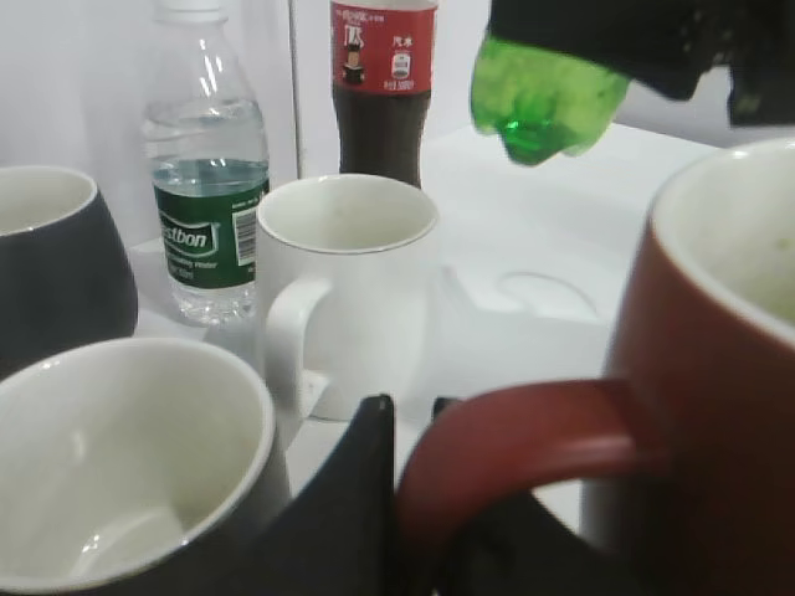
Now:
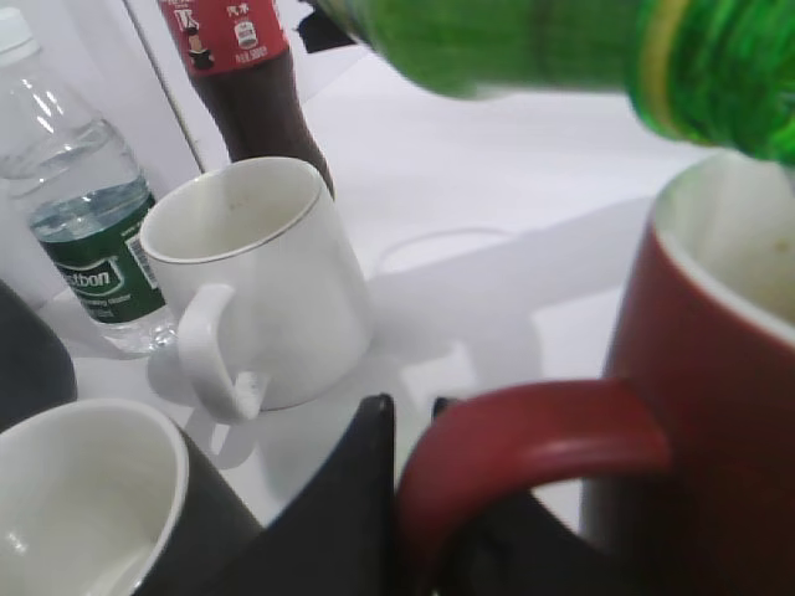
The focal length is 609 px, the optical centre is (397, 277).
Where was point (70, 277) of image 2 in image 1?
[169, 230]
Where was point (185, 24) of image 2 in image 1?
[351, 40]
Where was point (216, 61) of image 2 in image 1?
[366, 81]
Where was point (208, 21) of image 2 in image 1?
[371, 43]
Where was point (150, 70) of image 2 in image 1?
[289, 73]
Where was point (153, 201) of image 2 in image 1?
[268, 186]
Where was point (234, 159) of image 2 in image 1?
[342, 174]
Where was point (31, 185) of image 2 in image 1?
[168, 134]
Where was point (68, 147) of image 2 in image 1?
[215, 112]
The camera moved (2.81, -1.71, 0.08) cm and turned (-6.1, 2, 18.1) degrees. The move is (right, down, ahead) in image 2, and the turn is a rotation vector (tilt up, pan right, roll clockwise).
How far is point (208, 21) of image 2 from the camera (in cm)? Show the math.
Same point in image 1: (371, 43)
Lens distortion: small
With the camera's turn undone = (371, 43) rotated by (6.1, -2, -18.1) degrees = (263, -10)
Disparity in x = 263 − 208 = 55 px
Pixels from centre = 263 − 397 = -134 px
Depth = (focal length × move right − pixels from centre × move ahead) ÷ disparity = (609 × 2.81 − (-134) × 0.08) ÷ 55 = (1711.29 − (-10.72)) ÷ 55 = 1722.01 ÷ 55 = 31.3 cm
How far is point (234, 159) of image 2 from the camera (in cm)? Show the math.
Same point in image 1: (342, 174)
Lens distortion: small
With the camera's turn undone = (342, 174) rotated by (6.1, -2, -18.1) degrees = (279, 133)
Disparity in x = 279 − 234 = 45 px
Pixels from centre = 279 − 397 = -118 px
Depth = (focal length × move right − pixels from centre × move ahead) ÷ disparity = (609 × 2.81 − (-118) × 0.08) ÷ 45 = (1711.29 − (-9.44)) ÷ 45 = 1720.73 ÷ 45 = 38.2 cm
